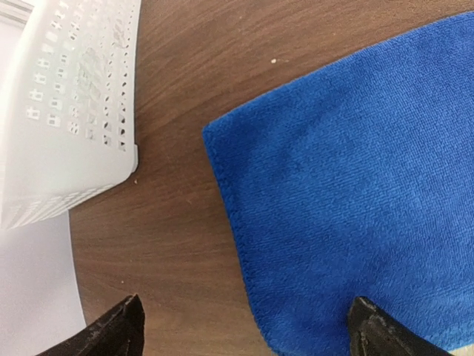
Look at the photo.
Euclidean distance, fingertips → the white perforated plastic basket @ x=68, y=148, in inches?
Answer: about 4.9 in
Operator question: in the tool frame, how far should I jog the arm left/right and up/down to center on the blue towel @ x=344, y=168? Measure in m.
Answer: right by 0.043 m, up by 0.051 m
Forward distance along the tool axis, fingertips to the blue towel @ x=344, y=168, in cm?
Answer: about 3.4 cm
